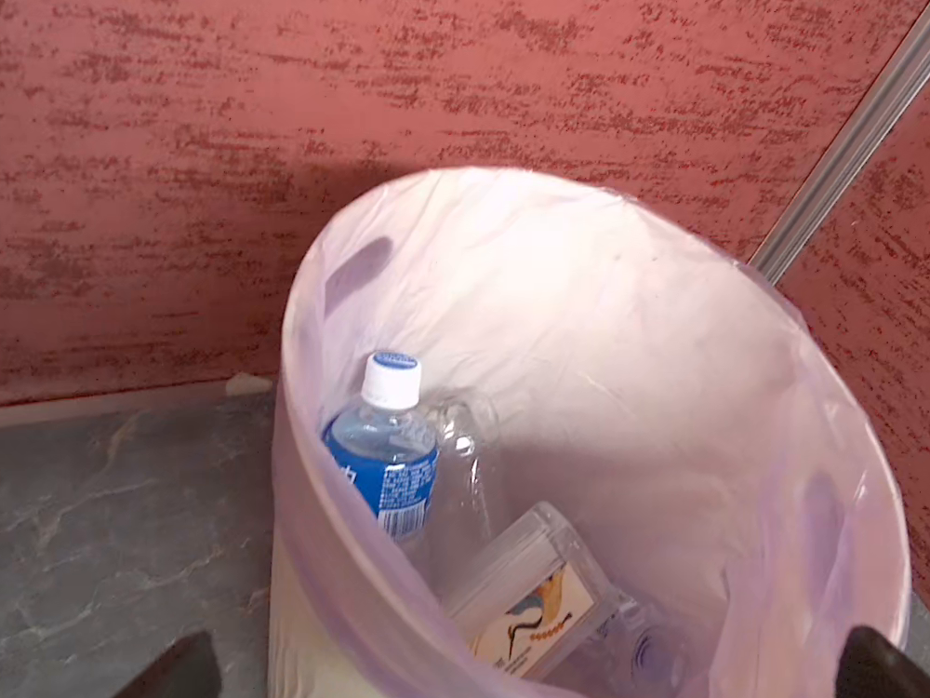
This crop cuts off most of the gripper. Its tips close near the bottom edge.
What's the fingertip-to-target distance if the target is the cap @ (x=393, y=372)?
~0.250 m.
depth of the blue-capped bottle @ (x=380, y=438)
~0.333 m.
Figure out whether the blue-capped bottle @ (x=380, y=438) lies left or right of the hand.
Left.
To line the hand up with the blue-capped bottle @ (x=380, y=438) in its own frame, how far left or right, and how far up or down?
0.074 m left and 0.119 m down.
